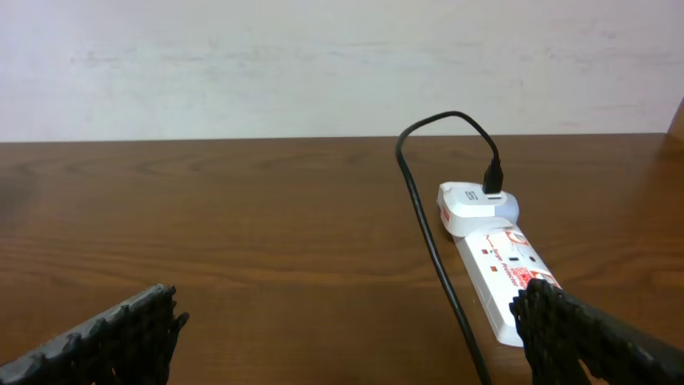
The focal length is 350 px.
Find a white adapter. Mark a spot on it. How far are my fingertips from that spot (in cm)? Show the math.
Where the fingertips would meet: at (337, 318), depth ~ 9.5 cm
White adapter: at (502, 261), depth ~ 30.5 cm
Ahead = object depth - fingertip depth = 30.5 - 9.5 = 21.0 cm
Right of the fingertips ~ 14.5 cm
Down from the fingertips ~ 2.8 cm
Total distance = sqrt(ahead**2 + right**2 + down**2) = sqrt(21.0**2 + 14.5**2 + 2.8**2) = 25.7 cm
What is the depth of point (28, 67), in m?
0.552
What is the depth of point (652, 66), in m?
0.544
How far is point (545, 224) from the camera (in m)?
0.386
